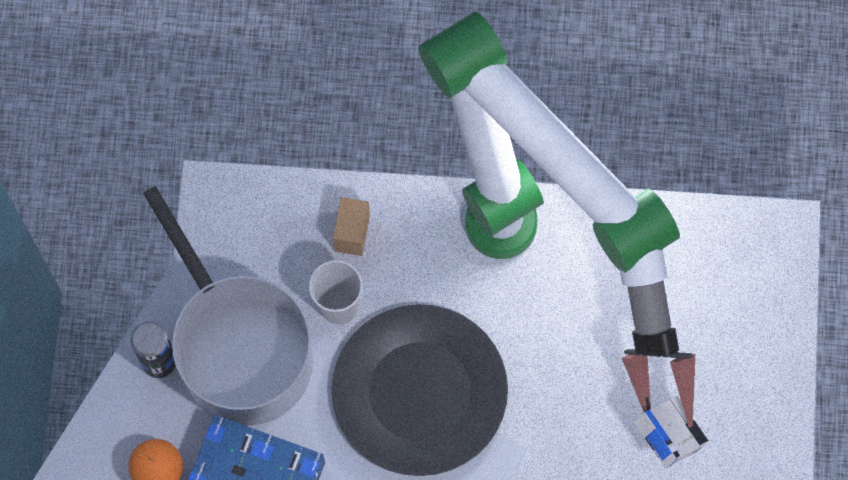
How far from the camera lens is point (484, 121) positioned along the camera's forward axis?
3.400 meters

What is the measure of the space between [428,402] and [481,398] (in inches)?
3.10

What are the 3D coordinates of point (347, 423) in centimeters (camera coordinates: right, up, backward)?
(-11.3, -27.0, -363.8)

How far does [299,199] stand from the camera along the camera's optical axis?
3.761 metres

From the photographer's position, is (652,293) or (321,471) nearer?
(652,293)

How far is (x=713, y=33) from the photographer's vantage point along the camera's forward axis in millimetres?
4744

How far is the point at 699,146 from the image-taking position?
15.343 ft

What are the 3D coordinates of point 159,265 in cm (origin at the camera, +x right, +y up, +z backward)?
(-49.4, -4.8, -462.0)

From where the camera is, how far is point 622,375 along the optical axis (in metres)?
3.673

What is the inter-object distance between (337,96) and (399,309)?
110.3 centimetres

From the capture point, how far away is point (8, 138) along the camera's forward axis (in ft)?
15.416

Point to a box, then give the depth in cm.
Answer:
[670,432], 343.3 cm

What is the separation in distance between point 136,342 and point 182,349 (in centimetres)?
11.4

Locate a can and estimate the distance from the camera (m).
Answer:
(153, 349), 3.553 m

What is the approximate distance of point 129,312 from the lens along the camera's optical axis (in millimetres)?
4594

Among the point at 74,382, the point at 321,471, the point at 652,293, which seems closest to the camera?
the point at 652,293

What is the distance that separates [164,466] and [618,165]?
140.6cm

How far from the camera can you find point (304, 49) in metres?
4.745

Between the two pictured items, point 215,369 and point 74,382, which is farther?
point 74,382
